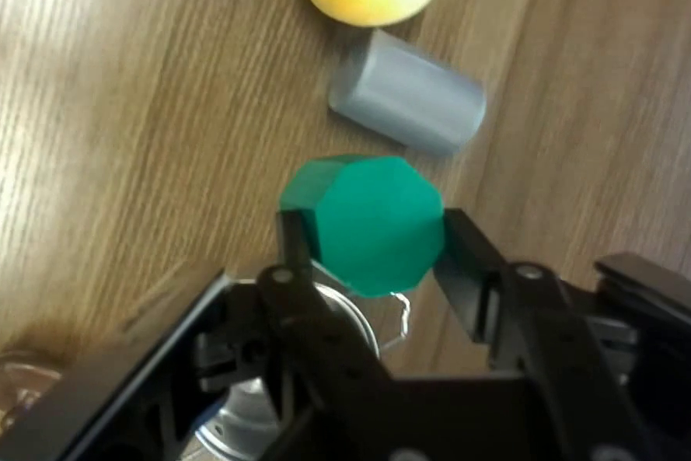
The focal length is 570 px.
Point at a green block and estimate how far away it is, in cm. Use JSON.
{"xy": [367, 203], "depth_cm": 16.2}
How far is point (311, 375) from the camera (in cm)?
8.9
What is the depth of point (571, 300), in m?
0.125
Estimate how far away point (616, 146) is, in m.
0.328
